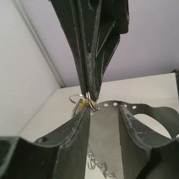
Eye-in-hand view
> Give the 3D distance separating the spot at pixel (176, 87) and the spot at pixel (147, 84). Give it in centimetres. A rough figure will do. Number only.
13
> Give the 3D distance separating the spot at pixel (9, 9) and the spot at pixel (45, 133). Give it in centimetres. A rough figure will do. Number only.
62
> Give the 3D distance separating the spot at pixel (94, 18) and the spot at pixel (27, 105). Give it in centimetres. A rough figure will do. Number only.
81
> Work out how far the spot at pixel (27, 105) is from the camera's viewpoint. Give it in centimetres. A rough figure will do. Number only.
86
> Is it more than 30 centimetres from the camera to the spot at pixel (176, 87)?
yes
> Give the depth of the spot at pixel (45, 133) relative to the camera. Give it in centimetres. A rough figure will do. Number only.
72
